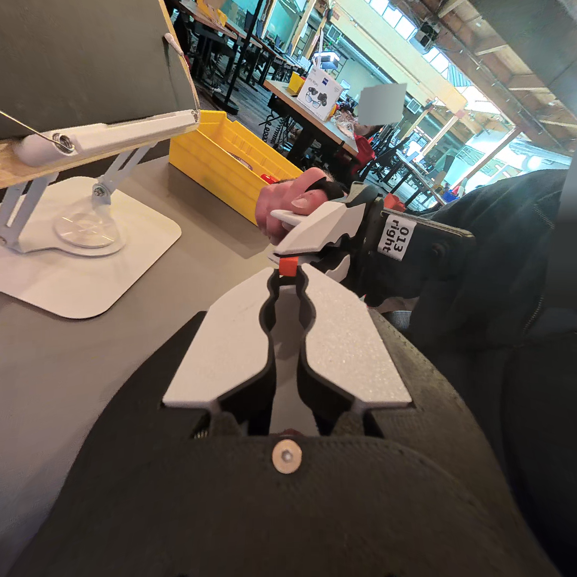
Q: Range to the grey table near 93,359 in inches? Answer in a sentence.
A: The picture puts the grey table near 93,359 at a depth of 9.5 in.
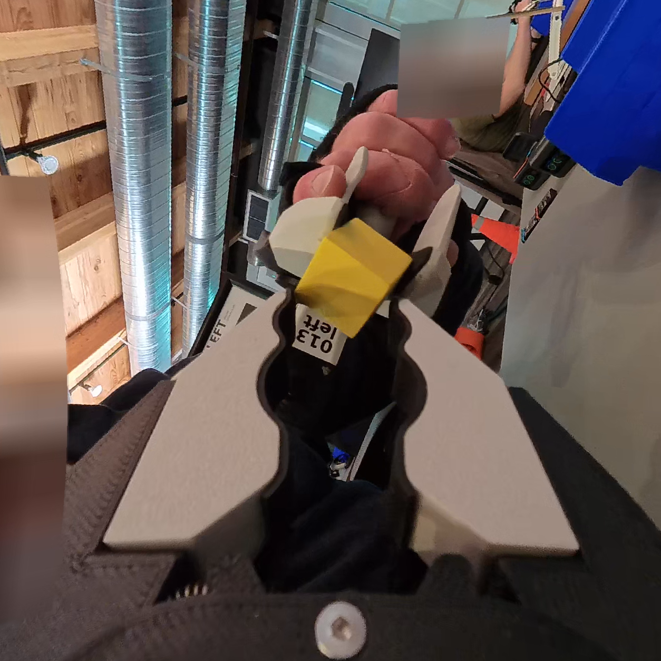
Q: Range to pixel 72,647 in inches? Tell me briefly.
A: The picture puts pixel 72,647 at a depth of 2.0 in.
